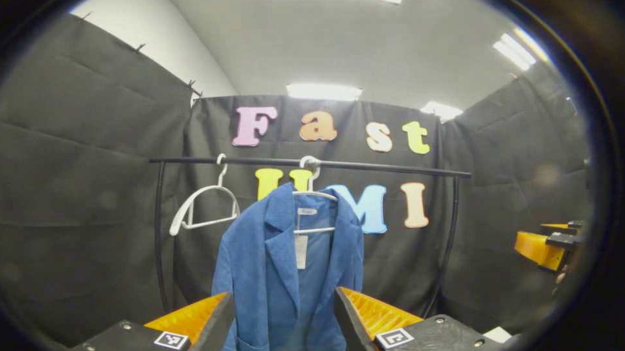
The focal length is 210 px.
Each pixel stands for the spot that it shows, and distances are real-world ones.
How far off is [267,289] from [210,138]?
3.967 feet

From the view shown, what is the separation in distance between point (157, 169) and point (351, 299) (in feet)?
4.053

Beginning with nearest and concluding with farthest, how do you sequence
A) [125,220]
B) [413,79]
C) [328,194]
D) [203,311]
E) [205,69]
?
[203,311], [328,194], [125,220], [205,69], [413,79]

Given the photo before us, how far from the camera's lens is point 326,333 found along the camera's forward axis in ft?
1.559

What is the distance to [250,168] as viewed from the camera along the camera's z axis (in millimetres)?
1208

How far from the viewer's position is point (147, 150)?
2.857 ft

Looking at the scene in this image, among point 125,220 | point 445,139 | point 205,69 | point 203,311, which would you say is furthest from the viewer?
point 205,69

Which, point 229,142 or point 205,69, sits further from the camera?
point 205,69

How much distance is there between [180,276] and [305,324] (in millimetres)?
922

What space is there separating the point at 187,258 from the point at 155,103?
3.682 ft

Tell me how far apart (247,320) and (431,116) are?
61.42 inches

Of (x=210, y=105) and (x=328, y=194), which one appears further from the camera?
(x=210, y=105)

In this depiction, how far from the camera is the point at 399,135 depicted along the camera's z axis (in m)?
1.182

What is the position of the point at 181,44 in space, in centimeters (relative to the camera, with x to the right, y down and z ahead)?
(-124.4, -159.7, 137.8)

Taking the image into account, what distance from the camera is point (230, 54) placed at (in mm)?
2241

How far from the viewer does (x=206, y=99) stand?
4.365 feet

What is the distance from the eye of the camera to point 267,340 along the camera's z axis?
1.028 ft

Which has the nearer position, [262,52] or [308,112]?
[308,112]

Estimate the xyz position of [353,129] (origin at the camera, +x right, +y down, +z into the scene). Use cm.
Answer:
(25.8, -31.7, 121.7)

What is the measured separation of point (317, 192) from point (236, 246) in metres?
0.247

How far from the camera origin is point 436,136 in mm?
1175

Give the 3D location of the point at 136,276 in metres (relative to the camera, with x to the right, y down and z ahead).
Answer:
(-0.862, 0.577, 0.622)

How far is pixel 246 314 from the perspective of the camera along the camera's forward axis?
0.316m
